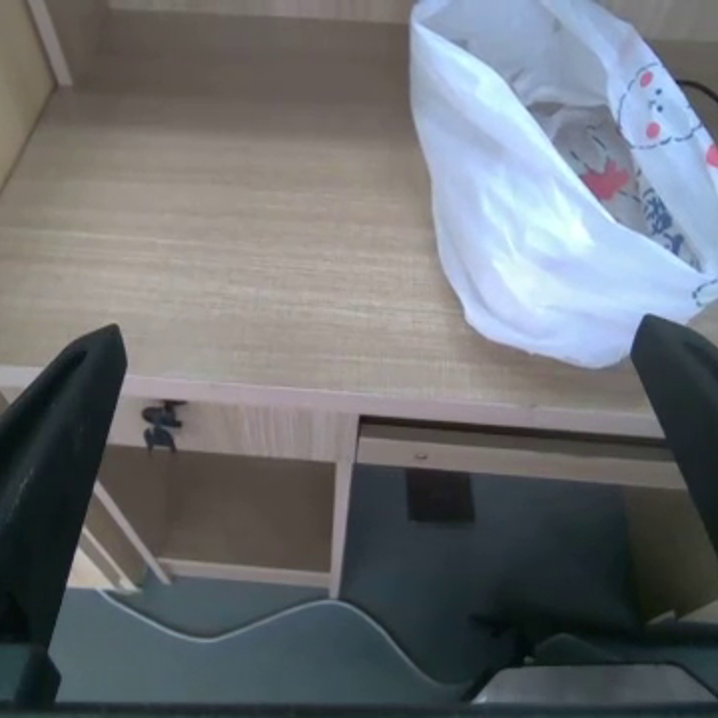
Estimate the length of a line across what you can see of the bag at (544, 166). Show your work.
Real size ≈ 20.0 cm
Endpoints: (435, 229), (679, 89)
Size in pixels = √((679 − 435)² + (229 − 89)²) = 281 px
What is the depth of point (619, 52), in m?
0.522
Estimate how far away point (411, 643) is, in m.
1.036
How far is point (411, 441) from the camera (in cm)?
54.5
